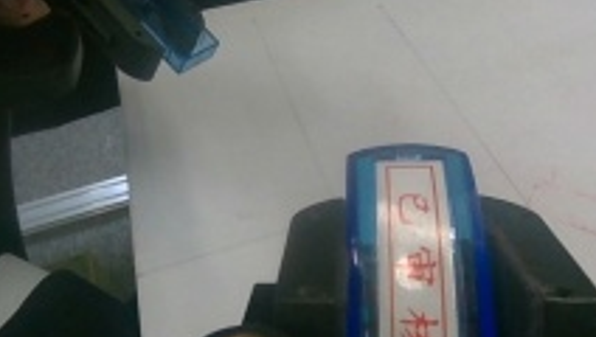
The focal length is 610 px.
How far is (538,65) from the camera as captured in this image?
0.386 m

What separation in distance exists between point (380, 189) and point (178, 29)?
0.205m

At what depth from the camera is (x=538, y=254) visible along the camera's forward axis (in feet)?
0.267

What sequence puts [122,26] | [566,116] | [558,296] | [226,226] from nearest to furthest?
[558,296] < [122,26] < [226,226] < [566,116]

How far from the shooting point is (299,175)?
0.346 metres

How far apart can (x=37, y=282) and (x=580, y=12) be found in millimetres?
403

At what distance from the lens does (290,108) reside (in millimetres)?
392

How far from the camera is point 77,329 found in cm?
33.9

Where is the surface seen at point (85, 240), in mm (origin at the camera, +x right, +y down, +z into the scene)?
(-431, 149, 1284)

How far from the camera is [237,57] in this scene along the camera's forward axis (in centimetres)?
44.4

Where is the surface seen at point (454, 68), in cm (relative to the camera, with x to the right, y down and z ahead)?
(10.3, -6.5, 39.8)

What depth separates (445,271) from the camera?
0.086 meters

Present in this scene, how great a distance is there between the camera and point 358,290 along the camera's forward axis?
8.6cm

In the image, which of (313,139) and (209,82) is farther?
(209,82)

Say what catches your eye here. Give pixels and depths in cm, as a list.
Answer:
- blue stamp (417, 307): 8.4 cm
- cap (161, 15): 28.0 cm

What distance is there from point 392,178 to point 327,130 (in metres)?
0.277

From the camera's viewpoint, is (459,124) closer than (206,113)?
Yes

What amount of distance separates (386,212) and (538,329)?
2.9 cm
